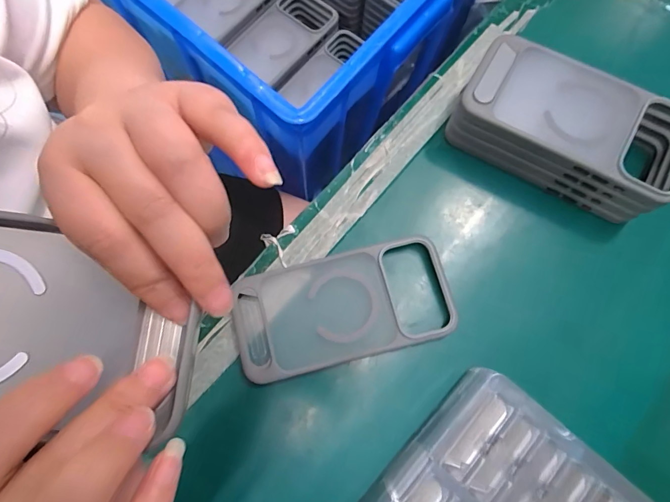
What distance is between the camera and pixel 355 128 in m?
0.572

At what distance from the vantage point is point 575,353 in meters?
0.309

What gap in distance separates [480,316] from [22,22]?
370mm

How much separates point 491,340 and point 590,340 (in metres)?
0.074

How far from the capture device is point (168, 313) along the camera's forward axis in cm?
15.1

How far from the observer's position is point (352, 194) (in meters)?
0.343

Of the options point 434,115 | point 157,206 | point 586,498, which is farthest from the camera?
point 434,115

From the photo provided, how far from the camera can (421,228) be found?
0.337 meters

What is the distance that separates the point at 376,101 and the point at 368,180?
8.81 inches

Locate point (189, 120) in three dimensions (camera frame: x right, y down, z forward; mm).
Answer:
(-52, -46, 138)

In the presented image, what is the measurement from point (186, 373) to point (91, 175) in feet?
0.266

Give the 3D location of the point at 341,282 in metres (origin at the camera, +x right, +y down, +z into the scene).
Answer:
(0.004, 0.025, 0.310)

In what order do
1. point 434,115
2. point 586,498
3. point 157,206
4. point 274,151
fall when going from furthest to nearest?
point 274,151
point 434,115
point 586,498
point 157,206

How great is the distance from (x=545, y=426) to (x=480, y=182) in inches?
7.54

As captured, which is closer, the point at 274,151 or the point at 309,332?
the point at 309,332

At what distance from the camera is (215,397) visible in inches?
12.02

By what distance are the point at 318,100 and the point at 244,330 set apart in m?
0.224

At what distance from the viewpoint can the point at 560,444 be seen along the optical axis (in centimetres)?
25.9

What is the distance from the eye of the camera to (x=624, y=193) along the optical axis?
299mm

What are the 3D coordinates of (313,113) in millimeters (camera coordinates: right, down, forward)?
(-21, -134, 383)

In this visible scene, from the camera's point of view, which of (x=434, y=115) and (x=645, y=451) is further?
(x=434, y=115)

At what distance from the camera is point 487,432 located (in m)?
0.262
